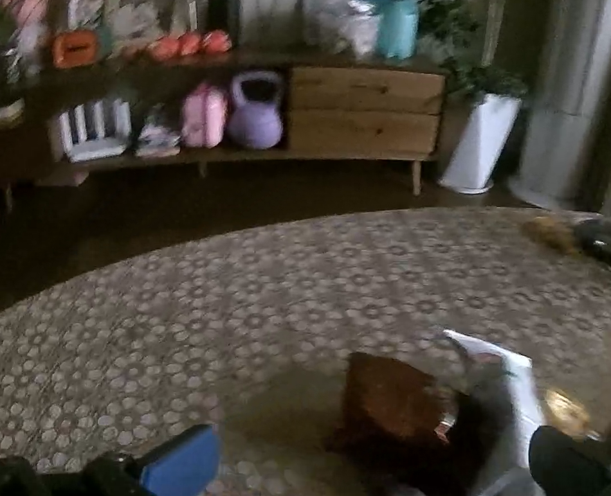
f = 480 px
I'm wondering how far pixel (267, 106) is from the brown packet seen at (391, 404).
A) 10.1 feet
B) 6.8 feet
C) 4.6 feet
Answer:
C)
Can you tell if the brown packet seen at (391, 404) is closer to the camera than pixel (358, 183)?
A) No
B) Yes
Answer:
B)
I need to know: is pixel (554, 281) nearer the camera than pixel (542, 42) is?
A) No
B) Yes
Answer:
B)
